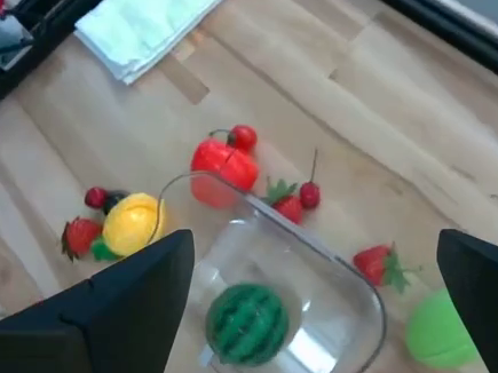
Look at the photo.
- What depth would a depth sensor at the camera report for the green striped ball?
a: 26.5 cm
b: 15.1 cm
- a
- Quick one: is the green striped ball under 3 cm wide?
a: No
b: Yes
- a
